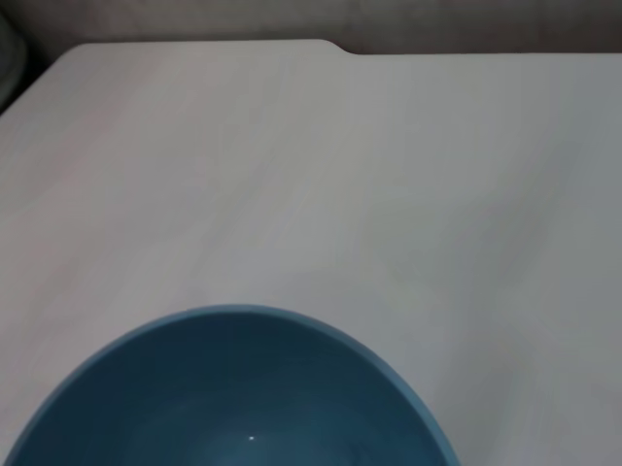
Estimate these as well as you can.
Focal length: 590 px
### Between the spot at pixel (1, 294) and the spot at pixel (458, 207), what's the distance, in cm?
35.7 cm

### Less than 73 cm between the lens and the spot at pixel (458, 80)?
Yes

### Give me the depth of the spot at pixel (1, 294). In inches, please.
18.4 in

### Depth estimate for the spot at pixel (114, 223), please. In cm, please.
48.7 cm

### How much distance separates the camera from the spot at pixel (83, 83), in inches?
26.3 in

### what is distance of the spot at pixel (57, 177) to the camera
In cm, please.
55.5 cm

